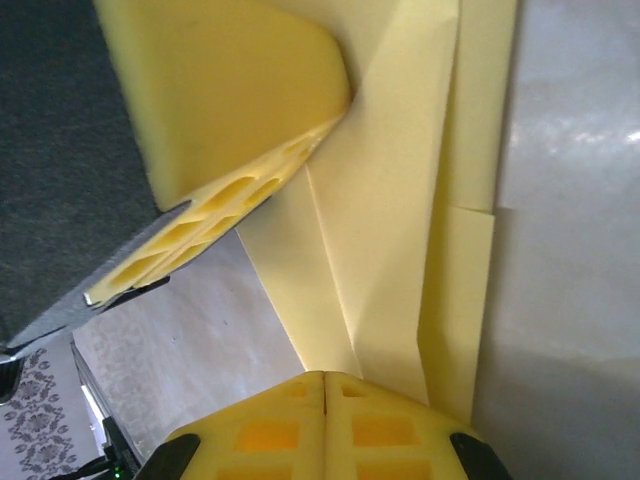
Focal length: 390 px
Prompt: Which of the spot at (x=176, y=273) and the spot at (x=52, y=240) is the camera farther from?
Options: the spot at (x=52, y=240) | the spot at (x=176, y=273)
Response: the spot at (x=176, y=273)

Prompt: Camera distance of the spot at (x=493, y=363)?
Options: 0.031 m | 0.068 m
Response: 0.068 m

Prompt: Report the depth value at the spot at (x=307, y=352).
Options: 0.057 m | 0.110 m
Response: 0.110 m

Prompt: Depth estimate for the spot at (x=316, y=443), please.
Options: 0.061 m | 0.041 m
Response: 0.061 m

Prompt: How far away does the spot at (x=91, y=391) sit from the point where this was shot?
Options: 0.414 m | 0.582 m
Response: 0.582 m

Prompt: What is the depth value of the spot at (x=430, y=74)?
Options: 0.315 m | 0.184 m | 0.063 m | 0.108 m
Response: 0.063 m

